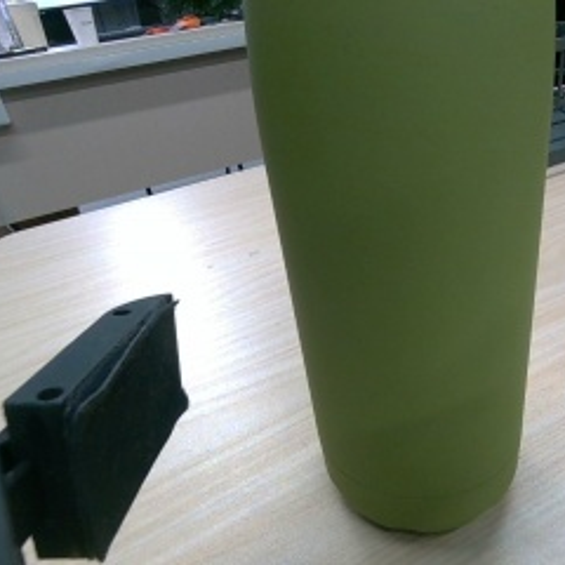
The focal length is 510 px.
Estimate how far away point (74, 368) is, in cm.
7.3
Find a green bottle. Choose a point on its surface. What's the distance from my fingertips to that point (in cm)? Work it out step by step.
Where the fingertips would meet: pixel (380, 316), depth ≈ 11.4 cm
Green bottle: pixel (403, 85), depth ≈ 9.8 cm
Ahead = object depth − fingertip depth = 9.8 − 11.4 = -1.6 cm
Right of the fingertips ≈ 0.3 cm
Down from the fingertips ≈ -4.5 cm
Total distance = √(ahead² + right² + down²) = √((-1.6)² + 0.3² + (-4.5)²) = 4.8 cm
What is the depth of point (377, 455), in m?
0.15
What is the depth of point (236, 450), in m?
0.21
